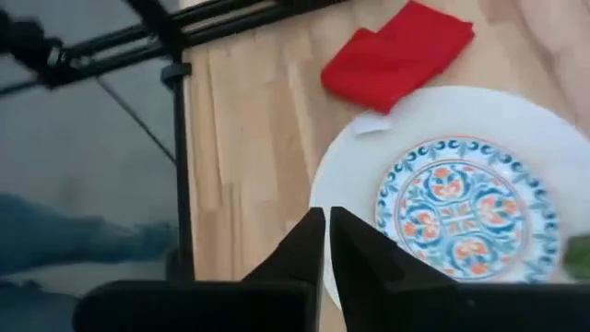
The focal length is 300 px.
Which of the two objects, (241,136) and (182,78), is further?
(182,78)

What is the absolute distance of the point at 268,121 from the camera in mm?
469

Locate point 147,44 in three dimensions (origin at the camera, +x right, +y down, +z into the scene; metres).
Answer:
(-0.274, -0.227, 0.543)

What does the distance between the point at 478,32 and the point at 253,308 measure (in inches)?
21.23

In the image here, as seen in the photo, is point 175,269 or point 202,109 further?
point 202,109

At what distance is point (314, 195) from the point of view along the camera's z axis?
16.35 inches

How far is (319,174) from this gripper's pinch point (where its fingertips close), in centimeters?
31.4

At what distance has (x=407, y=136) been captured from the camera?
1.358ft

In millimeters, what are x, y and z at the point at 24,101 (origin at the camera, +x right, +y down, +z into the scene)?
(-1557, -380, 1693)

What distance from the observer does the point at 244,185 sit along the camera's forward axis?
44.3cm

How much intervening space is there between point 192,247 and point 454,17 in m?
0.527

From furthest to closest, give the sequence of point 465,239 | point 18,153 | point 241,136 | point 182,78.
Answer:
point 18,153
point 182,78
point 241,136
point 465,239

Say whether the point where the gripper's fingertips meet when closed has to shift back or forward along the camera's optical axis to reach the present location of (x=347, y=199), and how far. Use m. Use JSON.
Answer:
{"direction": "forward", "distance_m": 0.295}

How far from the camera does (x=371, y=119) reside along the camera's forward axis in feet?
1.419

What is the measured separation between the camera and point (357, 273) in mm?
72

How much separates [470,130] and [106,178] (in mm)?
1526

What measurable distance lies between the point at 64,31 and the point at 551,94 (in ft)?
7.945

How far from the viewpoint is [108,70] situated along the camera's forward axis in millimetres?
561

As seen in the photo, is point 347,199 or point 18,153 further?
point 18,153

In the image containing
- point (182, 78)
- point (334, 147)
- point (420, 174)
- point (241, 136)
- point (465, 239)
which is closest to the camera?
point (465, 239)

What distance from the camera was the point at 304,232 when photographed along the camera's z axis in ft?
0.267

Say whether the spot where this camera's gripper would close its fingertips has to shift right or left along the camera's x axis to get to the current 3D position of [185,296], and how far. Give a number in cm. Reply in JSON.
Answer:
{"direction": "left", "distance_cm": 2.3}

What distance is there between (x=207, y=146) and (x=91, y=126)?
140.9 centimetres

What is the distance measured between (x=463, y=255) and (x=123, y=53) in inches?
25.32

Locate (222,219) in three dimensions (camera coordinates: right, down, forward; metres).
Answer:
(-0.108, 0.074, 0.435)

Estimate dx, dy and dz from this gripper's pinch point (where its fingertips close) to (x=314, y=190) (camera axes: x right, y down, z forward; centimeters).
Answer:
(1.5, 1.2, 30.8)

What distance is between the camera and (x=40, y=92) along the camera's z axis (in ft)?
5.538
